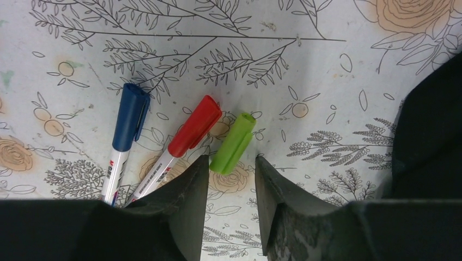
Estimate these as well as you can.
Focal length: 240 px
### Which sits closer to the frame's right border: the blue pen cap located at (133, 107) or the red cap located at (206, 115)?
The red cap.

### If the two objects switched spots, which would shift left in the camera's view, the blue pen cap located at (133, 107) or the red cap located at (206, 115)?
The red cap.

